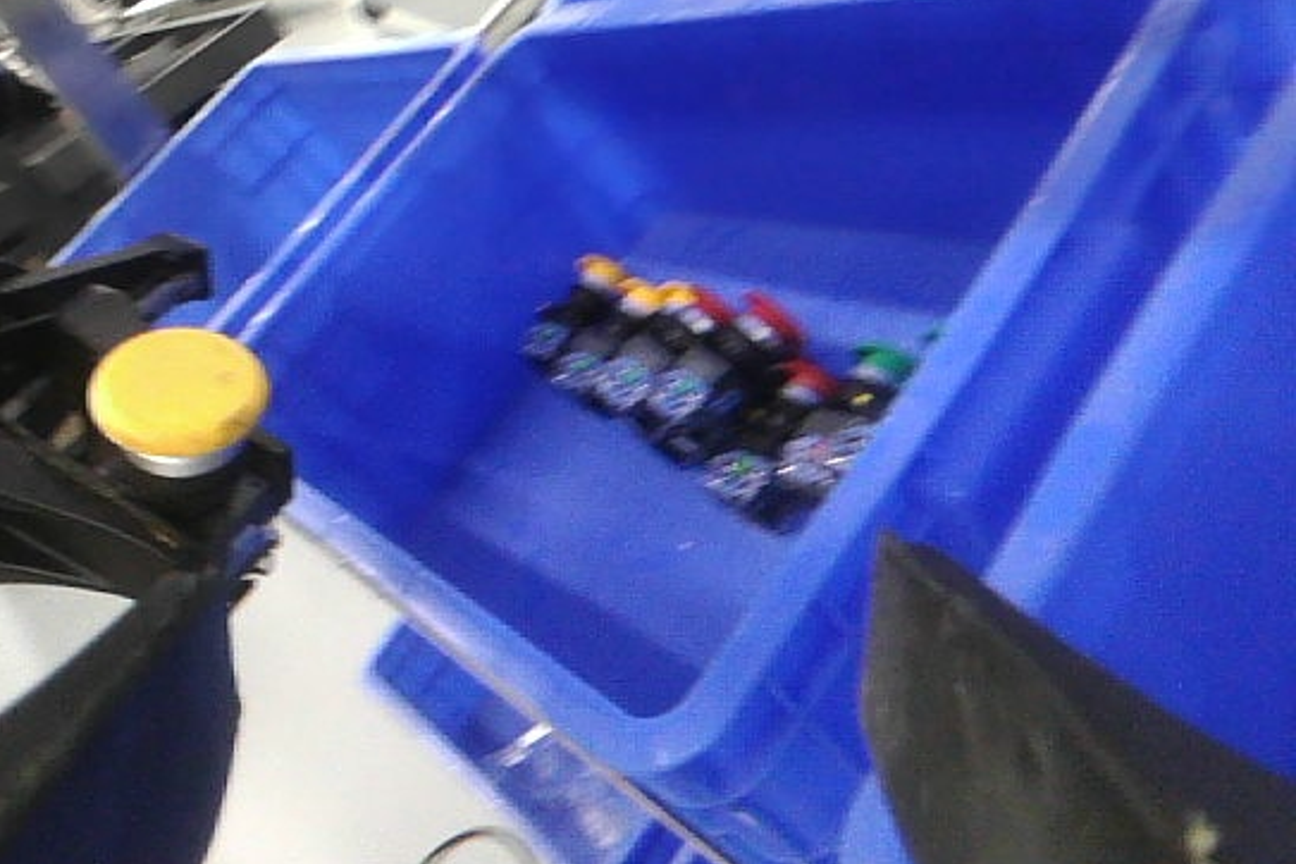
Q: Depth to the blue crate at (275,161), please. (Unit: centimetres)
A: Approximately 107.1 cm.
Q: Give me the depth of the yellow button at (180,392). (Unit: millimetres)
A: That's 264 mm.
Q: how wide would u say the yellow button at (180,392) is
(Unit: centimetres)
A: Around 3.9 cm, I'd say.
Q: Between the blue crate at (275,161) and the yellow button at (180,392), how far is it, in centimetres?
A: Close to 83.9 cm.
